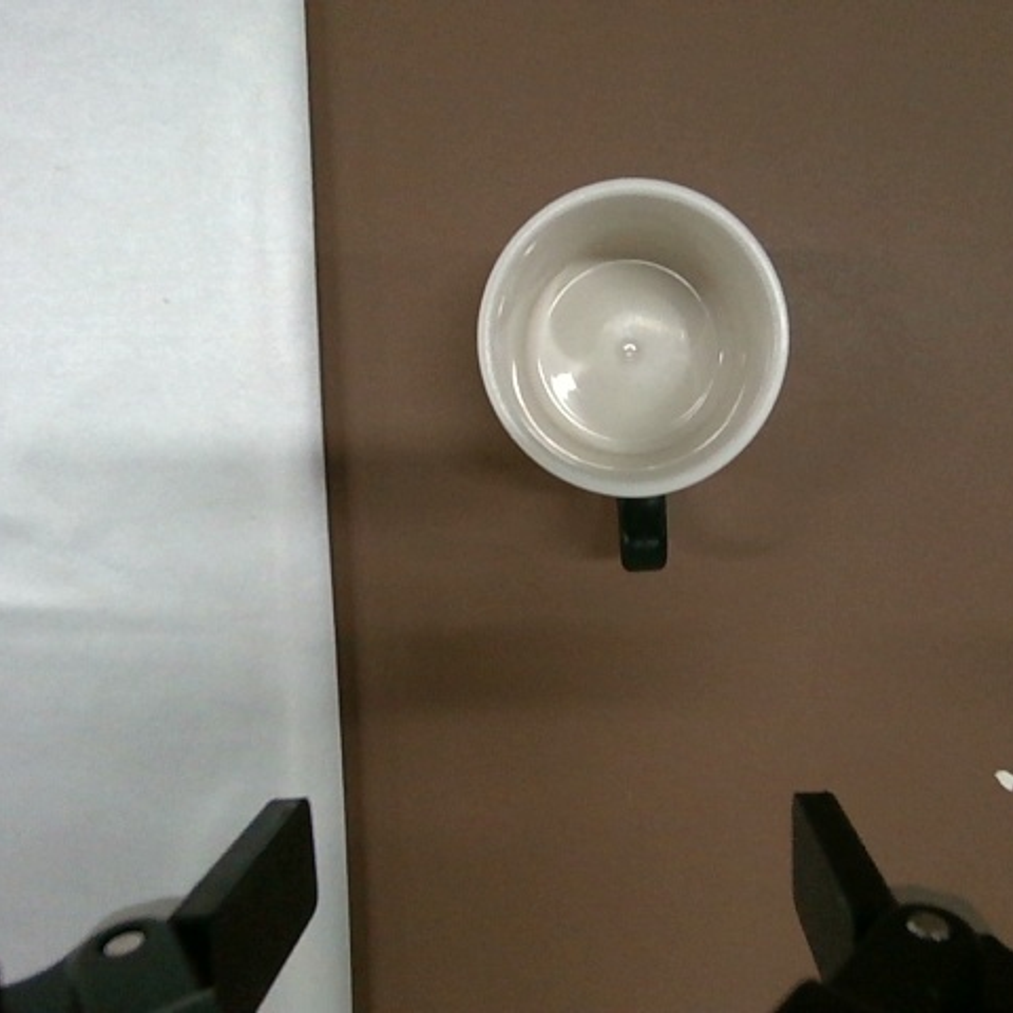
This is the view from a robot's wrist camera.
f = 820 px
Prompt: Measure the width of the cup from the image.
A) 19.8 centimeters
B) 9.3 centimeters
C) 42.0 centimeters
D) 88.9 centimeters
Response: B)

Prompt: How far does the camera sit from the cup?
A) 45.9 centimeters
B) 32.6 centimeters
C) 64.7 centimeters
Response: B)

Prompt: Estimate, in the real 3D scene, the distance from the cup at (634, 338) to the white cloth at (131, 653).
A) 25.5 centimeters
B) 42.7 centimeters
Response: A)

